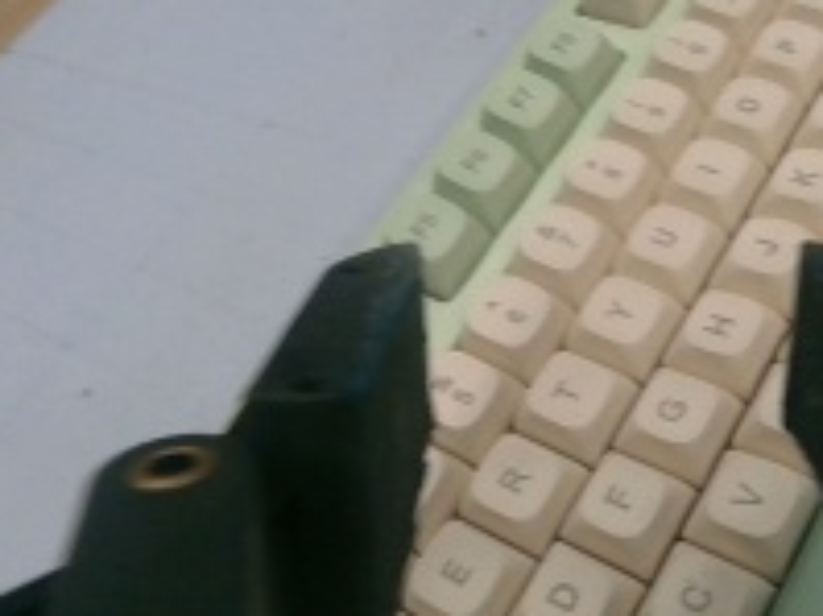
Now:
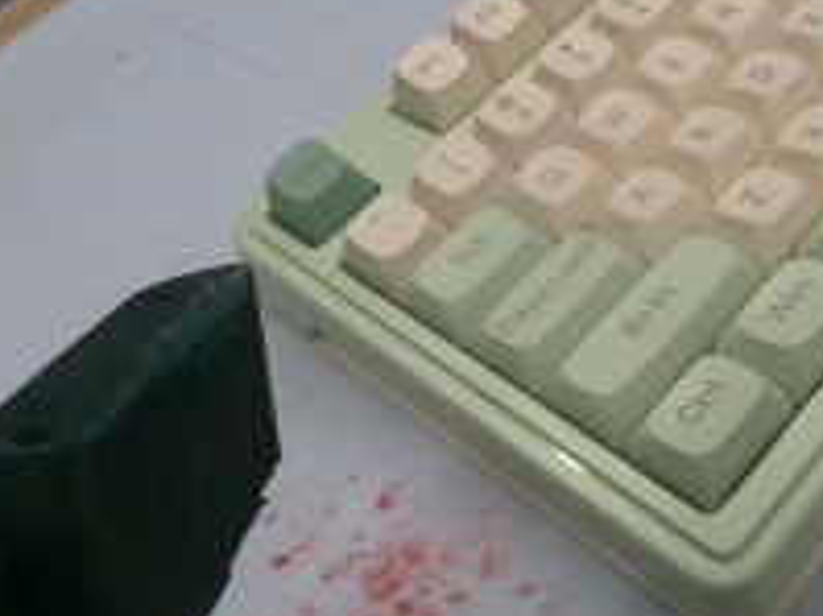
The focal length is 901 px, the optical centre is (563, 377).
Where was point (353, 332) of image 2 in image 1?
out of view
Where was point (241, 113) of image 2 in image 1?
out of view
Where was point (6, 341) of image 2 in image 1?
out of view
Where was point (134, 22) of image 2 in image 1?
out of view
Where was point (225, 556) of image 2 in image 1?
on the gripper
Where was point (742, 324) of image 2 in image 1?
out of view
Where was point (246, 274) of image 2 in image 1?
on the gripper
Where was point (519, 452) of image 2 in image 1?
out of view
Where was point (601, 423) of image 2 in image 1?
out of view
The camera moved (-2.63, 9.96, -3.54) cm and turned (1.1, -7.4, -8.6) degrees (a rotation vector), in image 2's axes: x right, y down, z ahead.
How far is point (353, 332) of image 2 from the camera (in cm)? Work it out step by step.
In image 1: out of view, so can't triangulate
Depth ≈ 17.7 cm
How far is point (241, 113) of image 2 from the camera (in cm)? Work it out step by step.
In image 1: out of view, so can't triangulate
Depth ≈ 28.4 cm
